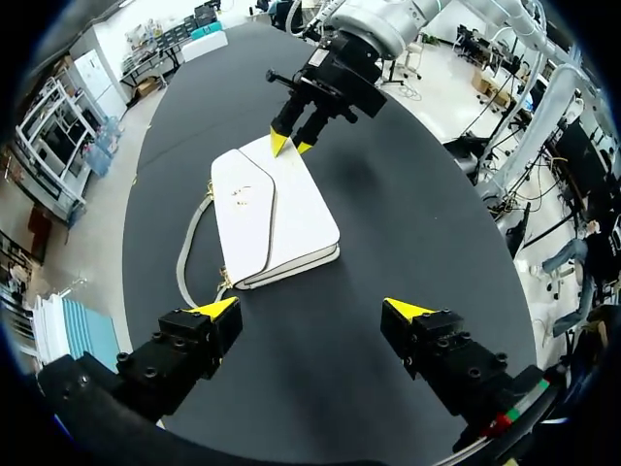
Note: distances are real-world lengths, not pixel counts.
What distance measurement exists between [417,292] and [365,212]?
0.456 ft

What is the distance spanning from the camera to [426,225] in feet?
0.919

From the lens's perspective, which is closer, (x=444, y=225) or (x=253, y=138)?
(x=444, y=225)

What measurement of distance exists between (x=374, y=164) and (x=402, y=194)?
7.2 centimetres

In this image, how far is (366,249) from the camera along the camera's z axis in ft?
0.893

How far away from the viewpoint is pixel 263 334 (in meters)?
0.235

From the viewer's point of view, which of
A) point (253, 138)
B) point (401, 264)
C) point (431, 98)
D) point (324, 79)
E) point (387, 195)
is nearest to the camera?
point (324, 79)

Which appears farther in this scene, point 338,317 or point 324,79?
point 338,317

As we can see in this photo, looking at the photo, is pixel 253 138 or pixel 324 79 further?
pixel 253 138

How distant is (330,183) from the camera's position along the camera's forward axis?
0.319 metres

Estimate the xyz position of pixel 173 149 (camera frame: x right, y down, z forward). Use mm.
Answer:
(-340, -203, 397)

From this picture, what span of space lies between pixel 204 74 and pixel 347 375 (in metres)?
1.084

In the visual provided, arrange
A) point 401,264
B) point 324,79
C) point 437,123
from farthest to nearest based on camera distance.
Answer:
point 437,123 > point 401,264 > point 324,79

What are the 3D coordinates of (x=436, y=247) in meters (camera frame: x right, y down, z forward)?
(0.188, 0.024, 0.266)

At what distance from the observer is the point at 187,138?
40.5cm

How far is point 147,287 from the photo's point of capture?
0.867 ft

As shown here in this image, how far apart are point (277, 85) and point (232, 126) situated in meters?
0.200

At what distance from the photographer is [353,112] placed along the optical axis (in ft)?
1.289

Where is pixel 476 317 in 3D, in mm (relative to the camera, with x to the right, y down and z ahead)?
(256, 133, 216)

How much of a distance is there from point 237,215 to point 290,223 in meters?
0.071

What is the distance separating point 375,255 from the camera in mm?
268

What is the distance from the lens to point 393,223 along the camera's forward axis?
0.285 metres

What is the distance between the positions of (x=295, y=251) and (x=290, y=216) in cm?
4.3
